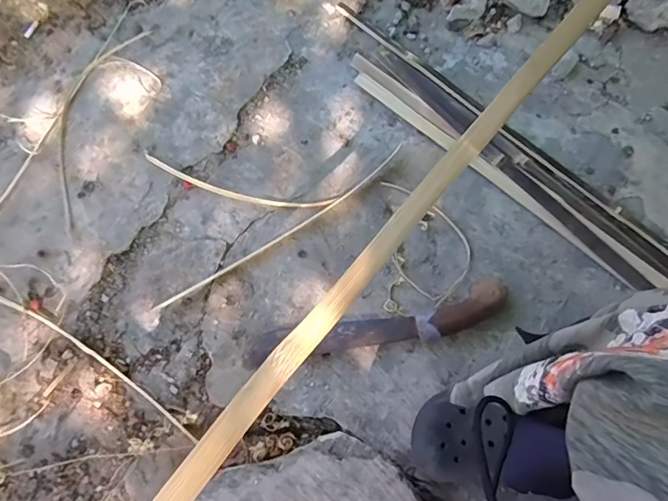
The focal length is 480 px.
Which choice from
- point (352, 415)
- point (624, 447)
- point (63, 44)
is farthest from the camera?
point (63, 44)

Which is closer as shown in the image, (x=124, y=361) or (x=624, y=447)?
(x=624, y=447)

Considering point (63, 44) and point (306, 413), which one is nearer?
point (306, 413)

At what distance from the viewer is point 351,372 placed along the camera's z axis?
71.8cm

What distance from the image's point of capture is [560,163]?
2.701 feet

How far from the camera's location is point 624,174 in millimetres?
822

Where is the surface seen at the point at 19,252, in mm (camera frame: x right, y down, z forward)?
(-507, 3, 813)

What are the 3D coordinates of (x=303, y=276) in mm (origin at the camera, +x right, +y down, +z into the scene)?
(-48, 42, 771)

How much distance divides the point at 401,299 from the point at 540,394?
400mm

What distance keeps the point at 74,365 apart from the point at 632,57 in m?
1.12

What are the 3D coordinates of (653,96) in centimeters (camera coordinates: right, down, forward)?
(60.6, -29.1, 88.2)

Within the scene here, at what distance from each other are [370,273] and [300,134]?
1.865 feet

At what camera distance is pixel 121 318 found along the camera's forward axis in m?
0.77

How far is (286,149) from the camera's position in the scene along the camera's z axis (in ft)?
2.84

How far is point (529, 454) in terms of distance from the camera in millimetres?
432

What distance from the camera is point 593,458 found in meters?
0.26

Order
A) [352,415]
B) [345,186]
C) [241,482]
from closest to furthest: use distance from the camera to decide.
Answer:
[241,482]
[352,415]
[345,186]

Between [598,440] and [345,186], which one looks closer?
[598,440]

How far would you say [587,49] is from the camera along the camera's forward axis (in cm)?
91.5

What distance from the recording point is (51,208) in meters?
0.83

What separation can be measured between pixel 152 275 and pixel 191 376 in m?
0.18

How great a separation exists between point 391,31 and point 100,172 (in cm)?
59.7

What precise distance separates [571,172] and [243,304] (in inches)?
23.47
